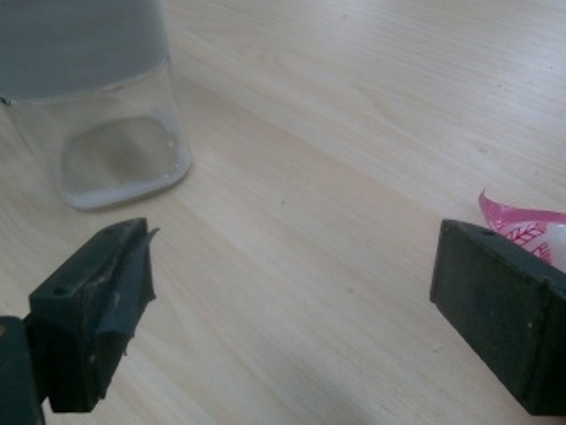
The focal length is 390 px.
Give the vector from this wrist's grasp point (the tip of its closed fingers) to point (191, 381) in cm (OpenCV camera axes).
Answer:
(-3.6, 5.6, 3.1)

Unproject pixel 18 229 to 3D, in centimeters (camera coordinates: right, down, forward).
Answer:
(-13.4, 0.9, 18.5)

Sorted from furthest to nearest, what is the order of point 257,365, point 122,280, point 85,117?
point 85,117 → point 257,365 → point 122,280

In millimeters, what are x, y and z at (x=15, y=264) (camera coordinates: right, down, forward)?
(-127, 25, 172)

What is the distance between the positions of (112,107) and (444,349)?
0.238 metres

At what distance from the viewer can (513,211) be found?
16.0cm

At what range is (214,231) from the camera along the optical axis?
189 mm

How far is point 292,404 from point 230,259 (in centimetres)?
6.8

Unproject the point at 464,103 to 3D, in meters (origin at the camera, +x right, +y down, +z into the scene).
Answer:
(0.118, -0.072, 0.261)

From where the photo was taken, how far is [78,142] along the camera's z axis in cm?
22.8

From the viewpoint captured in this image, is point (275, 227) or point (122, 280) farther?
point (275, 227)

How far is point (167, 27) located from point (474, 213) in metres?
0.282

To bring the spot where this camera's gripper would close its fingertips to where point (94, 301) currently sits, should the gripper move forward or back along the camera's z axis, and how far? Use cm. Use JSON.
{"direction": "back", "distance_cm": 4.8}

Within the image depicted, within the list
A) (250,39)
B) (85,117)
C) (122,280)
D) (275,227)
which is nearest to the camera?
(122,280)

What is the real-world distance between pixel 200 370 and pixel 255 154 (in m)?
0.123

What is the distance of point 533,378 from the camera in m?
0.071

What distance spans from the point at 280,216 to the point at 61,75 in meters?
0.118

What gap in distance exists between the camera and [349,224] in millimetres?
194

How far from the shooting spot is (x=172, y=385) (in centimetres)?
14.3

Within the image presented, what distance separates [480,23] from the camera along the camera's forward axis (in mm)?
334

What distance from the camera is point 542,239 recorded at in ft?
0.484

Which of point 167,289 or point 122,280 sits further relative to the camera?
point 167,289

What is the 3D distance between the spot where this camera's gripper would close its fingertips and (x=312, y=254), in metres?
0.072

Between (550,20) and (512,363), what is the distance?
1.227 feet

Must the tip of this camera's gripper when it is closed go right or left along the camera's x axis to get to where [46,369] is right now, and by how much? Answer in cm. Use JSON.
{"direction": "left", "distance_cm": 4.0}

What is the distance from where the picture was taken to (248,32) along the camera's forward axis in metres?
0.320

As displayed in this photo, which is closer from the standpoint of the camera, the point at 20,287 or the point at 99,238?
the point at 99,238
